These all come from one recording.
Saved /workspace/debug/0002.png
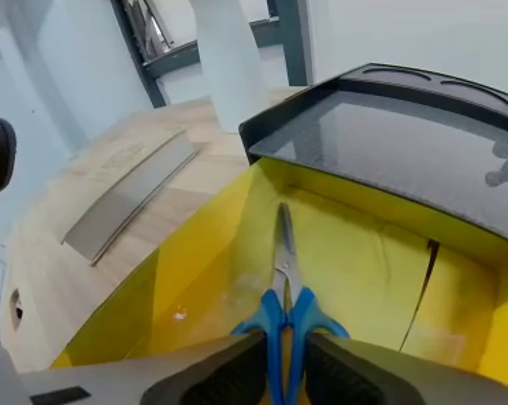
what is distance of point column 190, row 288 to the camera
Close to 143 millimetres.

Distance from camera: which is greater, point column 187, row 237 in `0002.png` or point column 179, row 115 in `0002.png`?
Farther: point column 179, row 115 in `0002.png`

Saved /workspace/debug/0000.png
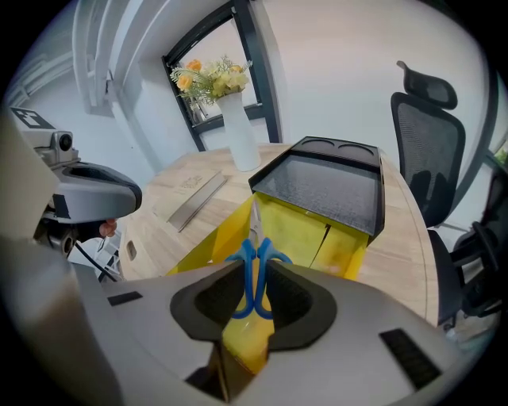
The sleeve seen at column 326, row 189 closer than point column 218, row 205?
yep

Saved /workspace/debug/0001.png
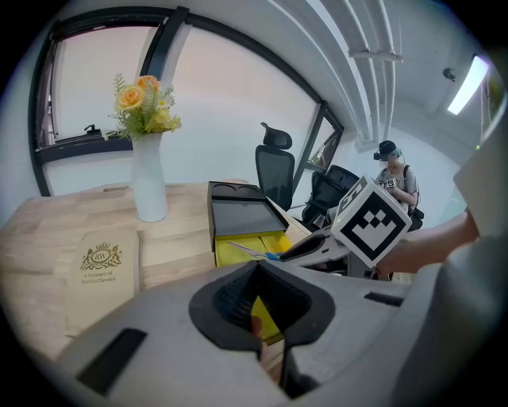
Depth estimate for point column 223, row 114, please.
781 millimetres, roughly.

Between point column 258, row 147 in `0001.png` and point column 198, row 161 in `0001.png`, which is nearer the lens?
Point column 258, row 147 in `0001.png`, I think.

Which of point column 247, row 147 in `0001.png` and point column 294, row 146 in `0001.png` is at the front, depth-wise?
Looks like point column 247, row 147 in `0001.png`.

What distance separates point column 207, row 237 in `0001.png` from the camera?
Maybe 307 millimetres.

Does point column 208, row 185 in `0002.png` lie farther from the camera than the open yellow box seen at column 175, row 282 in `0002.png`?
yep

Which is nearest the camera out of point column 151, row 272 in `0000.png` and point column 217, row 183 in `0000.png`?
Point column 151, row 272 in `0000.png`, I think.

